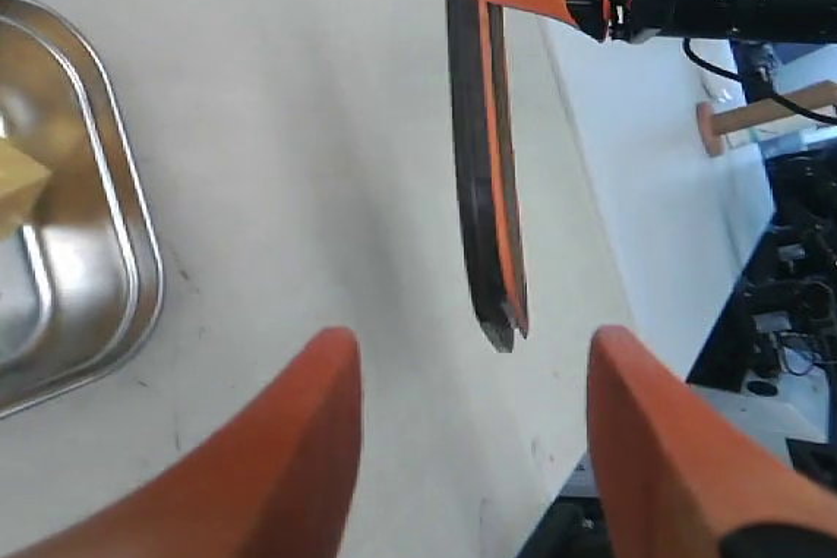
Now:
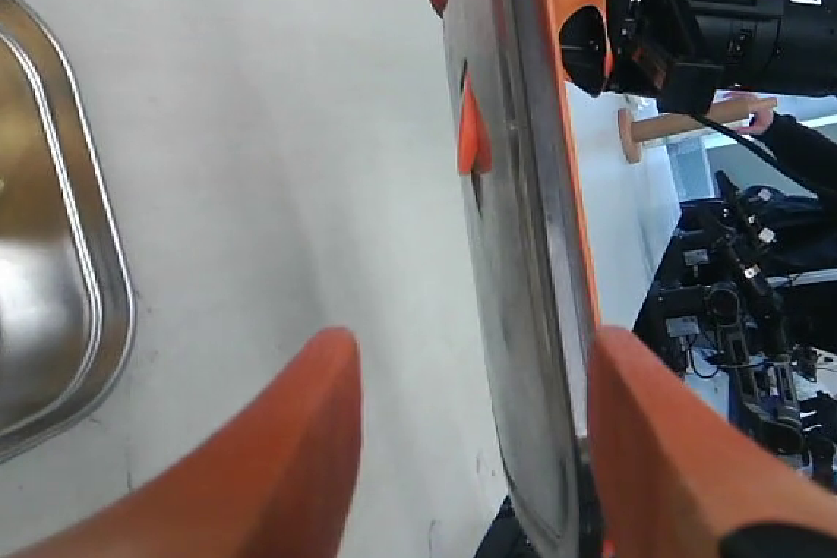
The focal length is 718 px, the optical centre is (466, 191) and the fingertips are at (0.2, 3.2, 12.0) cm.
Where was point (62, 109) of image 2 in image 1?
[100, 109]
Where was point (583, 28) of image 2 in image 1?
out of view
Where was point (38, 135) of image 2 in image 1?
[83, 133]
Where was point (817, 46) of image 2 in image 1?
out of view
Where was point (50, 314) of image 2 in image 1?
[95, 284]
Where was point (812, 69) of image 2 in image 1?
[805, 14]
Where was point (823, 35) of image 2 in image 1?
out of view
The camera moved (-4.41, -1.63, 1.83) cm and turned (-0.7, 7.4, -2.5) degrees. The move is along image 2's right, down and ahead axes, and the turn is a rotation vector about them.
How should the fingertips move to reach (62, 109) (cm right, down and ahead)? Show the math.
Match in image 1: (100, 109)
Lens distortion: small
With the camera's turn undone = (100, 109) rotated by (0.7, -7.4, 2.5) degrees = (-22, 74)
Disparity in x = -22 − 62 = -84 px
Pixels from centre = -22 − 466 = -488 px
Depth = (focal length × move right − pixels from centre × move ahead) ÷ disparity = (718 × (-4.41) − (-488) × 1.83) ÷ (-84) = (-3166.38 − (-893.04)) ÷ (-84) = -2273.34 ÷ (-84) = 27.1 cm
Right of the camera = (x − centre x) × depth ÷ focal length = (62 − 466) × 27.1 ÷ 718 = -15.2 cm
Down from the camera = (y − centre y) × depth ÷ focal length = (109 − 191) × 27.1 ÷ 718 = -3.1 cm
Offset = (right, down, depth) − fingertips = (-15.2, -3.1, 27.1) − (0.2, 3.2, 12.0) = (-15.4, -6.3, 15.1) cm
Between the fingers? no
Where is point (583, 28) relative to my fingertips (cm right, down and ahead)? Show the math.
Match in image 1: out of view, so can't triangulate
Depth by eye ≈ 32.7 cm
Right of the camera = (x − centre x) × depth ÷ focal length = (583 − 466) × 32.7 ÷ 718 = 5.3 cm
Down from the camera = (y − centre y) × depth ÷ focal length = (28 − 191) × 32.7 ÷ 718 = -7.4 cm
Offset = (right, down, depth) − fingertips = (5.3, -7.4, 32.7) − (0.2, 3.2, 12.0) = (5.1, -10.6, 20.7) cm
Between the fingers? no
